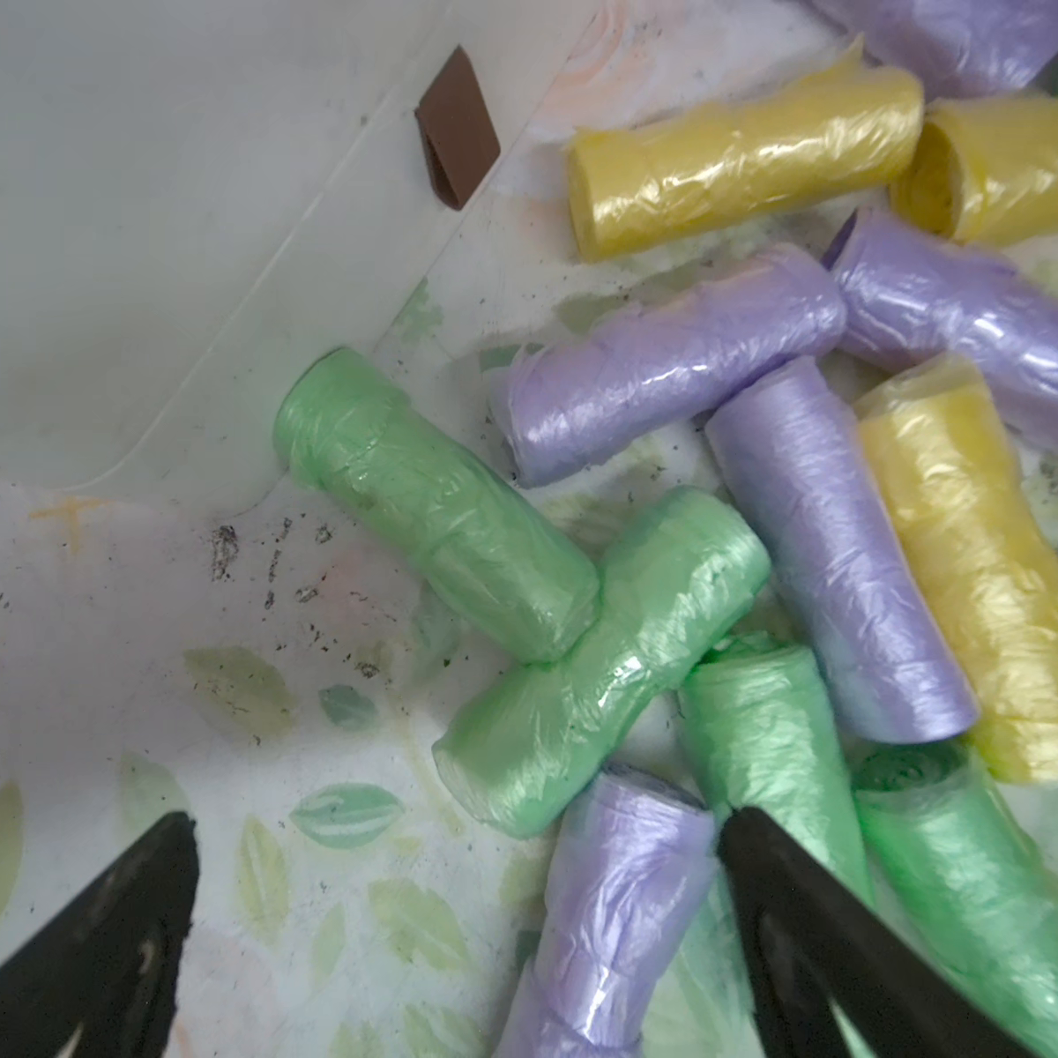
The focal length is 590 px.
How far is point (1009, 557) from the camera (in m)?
0.164
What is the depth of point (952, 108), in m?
0.183
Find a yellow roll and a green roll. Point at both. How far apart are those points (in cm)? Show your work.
Yellow roll: at (1048, 733), depth ≈ 16.0 cm
Green roll: at (508, 570), depth ≈ 17.2 cm
Offset across the image ≈ 15.1 cm
Depth offset = 17.2 − 16.0 = 1.2 cm
Total distance = √(offset across the image² + depth offset²) = √(15.1² + 1.2²) = 15.1 cm
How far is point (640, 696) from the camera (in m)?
0.169
